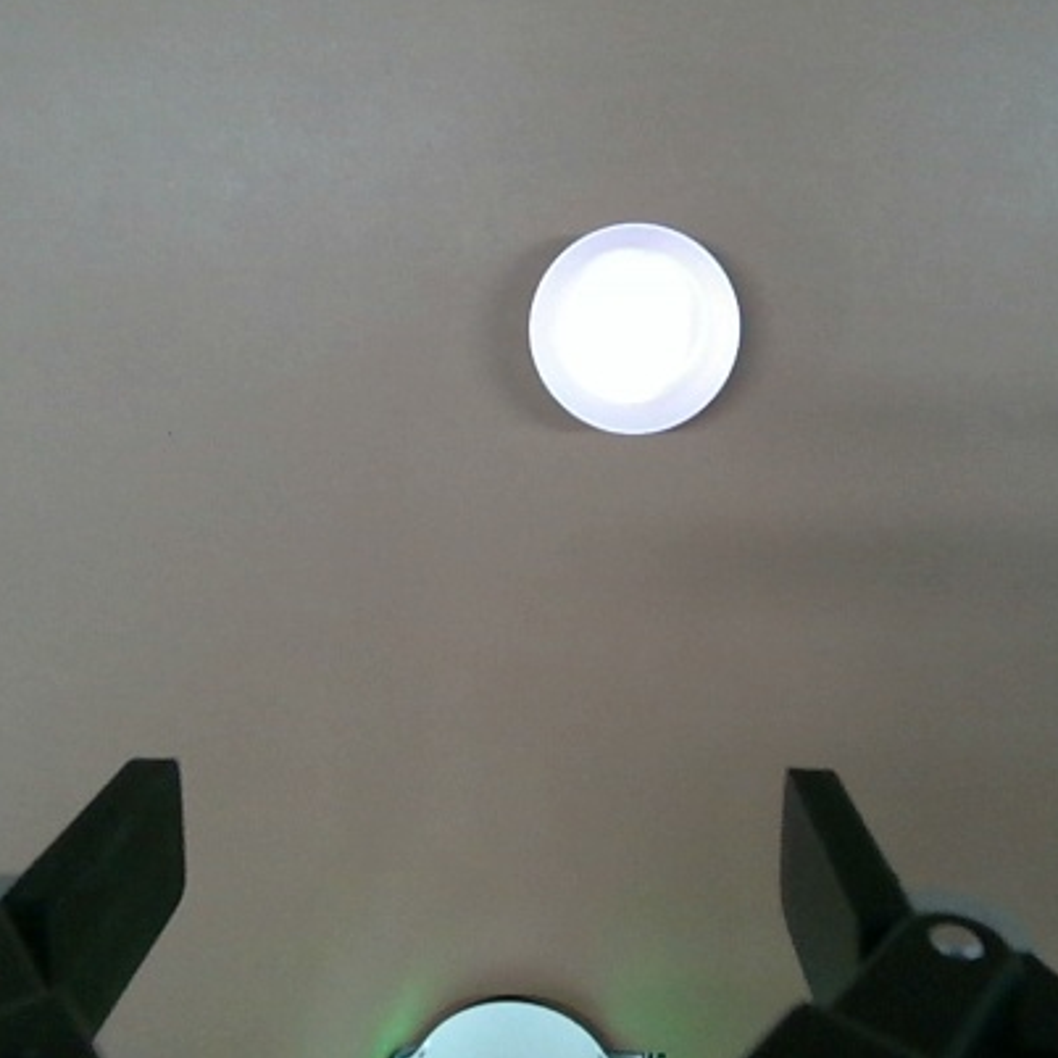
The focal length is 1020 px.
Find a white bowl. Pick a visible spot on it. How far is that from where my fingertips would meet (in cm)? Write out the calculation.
Where the fingertips would meet: at (483, 828), depth: about 16.4 cm
White bowl: at (635, 306), depth: about 61.6 cm
Ahead = object depth - fingertip depth = 61.6 - 16.4 = 45.2 cm
Right of the fingertips: about 6.3 cm
Down from the fingertips: about -14.4 cm
Total distance = sqrt(ahead^2 + right^2 + down^2) = sqrt(45.2^2 + 6.3^2 + (-14.4)^2) = 47.9 cm
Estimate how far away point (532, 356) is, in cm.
60.4
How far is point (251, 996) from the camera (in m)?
0.702
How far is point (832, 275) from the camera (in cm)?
61.5
